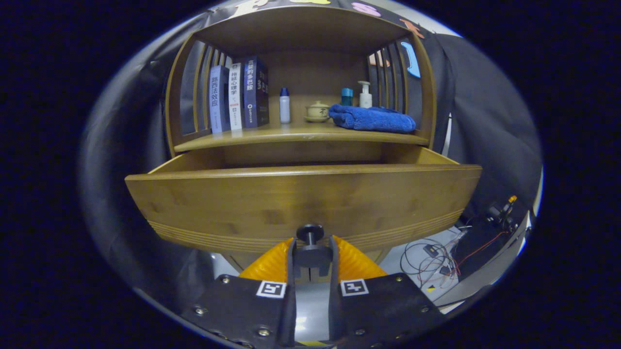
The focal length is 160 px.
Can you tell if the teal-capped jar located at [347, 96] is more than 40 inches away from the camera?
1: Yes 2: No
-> 2
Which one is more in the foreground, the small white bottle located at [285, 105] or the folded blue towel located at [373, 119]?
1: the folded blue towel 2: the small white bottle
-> 1
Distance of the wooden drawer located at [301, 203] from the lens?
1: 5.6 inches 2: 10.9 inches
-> 1
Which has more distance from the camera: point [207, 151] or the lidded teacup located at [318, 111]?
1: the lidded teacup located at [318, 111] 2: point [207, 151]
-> 1
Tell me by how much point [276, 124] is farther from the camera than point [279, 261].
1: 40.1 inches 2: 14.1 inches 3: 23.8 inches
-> 2
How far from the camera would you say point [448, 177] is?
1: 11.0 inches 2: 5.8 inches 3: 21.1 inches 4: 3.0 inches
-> 2
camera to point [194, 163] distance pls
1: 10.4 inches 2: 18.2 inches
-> 1
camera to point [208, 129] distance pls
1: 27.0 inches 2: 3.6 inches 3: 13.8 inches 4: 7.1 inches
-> 3
